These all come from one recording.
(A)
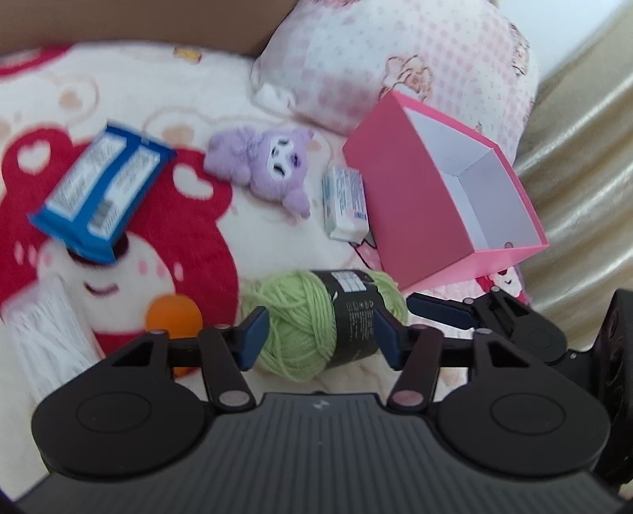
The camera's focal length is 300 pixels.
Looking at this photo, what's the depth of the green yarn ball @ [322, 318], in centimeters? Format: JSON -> {"answer_cm": 16.6}
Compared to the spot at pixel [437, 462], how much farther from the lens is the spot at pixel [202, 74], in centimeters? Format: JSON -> {"answer_cm": 24.8}
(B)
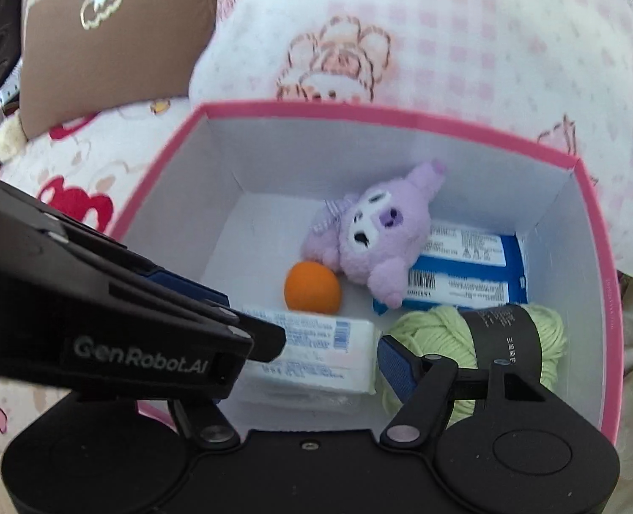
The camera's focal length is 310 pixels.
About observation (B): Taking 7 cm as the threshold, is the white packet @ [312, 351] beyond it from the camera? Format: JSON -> {"answer": true}
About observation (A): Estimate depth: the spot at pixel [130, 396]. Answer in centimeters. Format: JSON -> {"answer_cm": 5.2}
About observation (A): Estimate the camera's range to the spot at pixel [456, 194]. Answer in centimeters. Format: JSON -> {"answer_cm": 46.3}
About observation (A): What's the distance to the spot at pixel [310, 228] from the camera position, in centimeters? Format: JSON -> {"answer_cm": 28.2}
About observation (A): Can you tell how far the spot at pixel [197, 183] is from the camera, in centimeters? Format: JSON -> {"answer_cm": 23.9}
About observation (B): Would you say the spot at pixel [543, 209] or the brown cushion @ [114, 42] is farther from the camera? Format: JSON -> {"answer": "brown cushion @ [114, 42]"}
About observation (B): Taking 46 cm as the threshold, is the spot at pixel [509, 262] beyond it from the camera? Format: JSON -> {"answer": false}
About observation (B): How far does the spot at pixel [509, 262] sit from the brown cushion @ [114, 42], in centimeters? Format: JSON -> {"answer_cm": 53.3}
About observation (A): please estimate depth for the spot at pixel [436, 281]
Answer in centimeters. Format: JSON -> {"answer_cm": 28.4}
